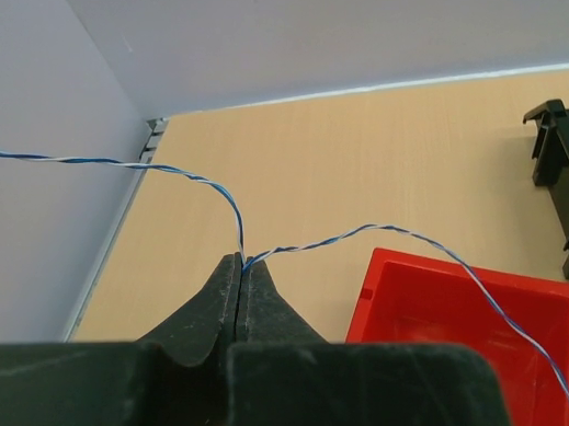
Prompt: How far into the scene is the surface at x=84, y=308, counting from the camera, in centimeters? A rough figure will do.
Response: It's roughly 43 centimeters from the lens.

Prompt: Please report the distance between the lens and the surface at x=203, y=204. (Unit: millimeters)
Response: It's about 460 millimeters away.

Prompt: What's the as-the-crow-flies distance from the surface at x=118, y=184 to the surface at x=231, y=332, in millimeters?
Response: approx 505 millimeters

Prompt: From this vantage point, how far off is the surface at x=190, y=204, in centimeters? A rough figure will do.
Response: The camera is 47 centimeters from the surface at x=190, y=204.

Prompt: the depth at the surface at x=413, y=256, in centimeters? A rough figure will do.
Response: Roughly 27 centimeters.

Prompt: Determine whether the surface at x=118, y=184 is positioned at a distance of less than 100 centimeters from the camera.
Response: yes

